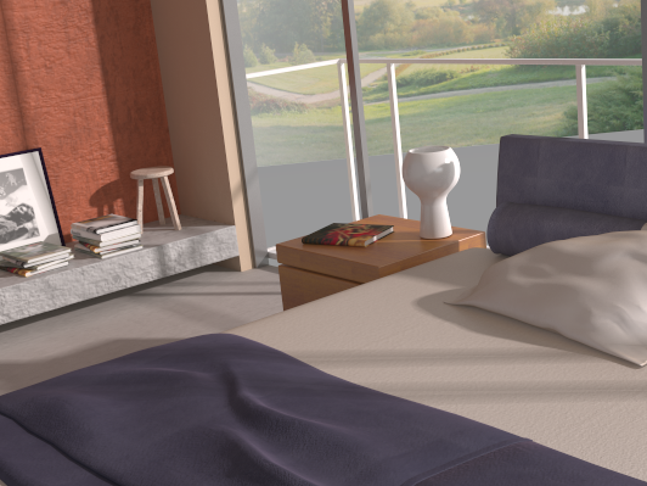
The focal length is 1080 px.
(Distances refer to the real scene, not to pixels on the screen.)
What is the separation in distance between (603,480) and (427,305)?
4.26 ft

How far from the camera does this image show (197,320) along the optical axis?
210 inches

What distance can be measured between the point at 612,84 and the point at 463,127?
325 centimetres

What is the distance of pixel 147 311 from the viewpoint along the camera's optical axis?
559 cm

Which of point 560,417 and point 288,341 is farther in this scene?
point 288,341

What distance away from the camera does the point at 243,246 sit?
6132mm

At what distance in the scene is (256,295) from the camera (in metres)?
5.66

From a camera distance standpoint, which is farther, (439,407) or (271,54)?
(271,54)

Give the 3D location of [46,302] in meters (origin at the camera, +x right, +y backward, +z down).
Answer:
(-1.37, -5.43, 0.30)

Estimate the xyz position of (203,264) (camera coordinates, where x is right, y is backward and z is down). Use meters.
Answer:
(-0.66, -5.98, 0.12)

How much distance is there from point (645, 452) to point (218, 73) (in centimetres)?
409

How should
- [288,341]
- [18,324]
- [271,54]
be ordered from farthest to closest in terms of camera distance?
[271,54] > [18,324] > [288,341]

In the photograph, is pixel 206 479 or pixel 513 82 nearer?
pixel 206 479

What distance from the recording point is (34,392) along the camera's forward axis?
114 inches

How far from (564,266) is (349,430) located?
0.98 metres

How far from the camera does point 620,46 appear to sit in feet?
73.6

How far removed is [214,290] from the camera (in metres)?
5.83

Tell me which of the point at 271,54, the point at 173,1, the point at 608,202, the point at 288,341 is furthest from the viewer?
the point at 271,54

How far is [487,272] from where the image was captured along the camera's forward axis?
3.32m

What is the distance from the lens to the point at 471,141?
2298 centimetres

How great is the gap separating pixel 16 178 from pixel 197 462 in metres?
3.81

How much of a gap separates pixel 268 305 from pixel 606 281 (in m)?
2.76

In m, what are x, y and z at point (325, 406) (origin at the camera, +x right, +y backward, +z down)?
(0.00, -2.59, 0.39)
